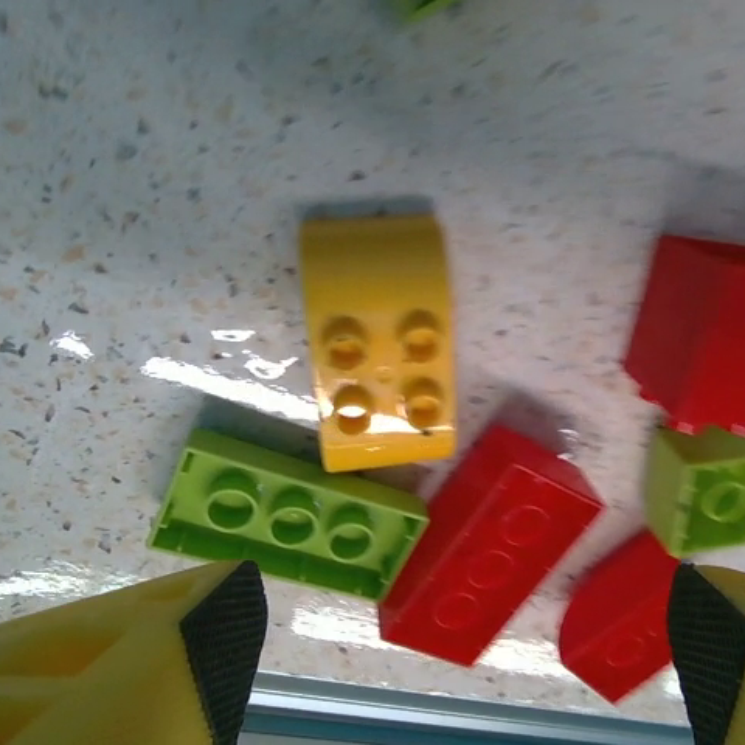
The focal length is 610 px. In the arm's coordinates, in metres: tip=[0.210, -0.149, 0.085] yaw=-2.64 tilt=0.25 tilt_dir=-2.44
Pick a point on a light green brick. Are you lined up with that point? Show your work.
Light green brick: pixel (714, 480)
Going straight down, the gripper lands at: (412, 428)
Gap right in the image ≈ 0.082 m
Gap up in the image ≈ -0.027 m
Image right, in the arm's axes = (cos(yaw), sin(yaw)) = (cos(-2.64), sin(-2.64)) = (-0.877, -0.481)
Image up, in the arm's axes = (-sin(yaw), cos(yaw)) = (0.481, -0.877)
Move = gap right × image right + gap up × image up = 0.082 × (-0.877, -0.481) + (-0.027) × (0.481, -0.877) = (-0.085, -0.016) m
Target = tip + move = (0.210, -0.149) + (-0.085, -0.016) = (0.125, -0.165) m
Distance to move = √((-0.085)² + (-0.016)²) = 0.086 m
Lined up (within 0.02 m)? 0.086 ≥ 0.02, so no
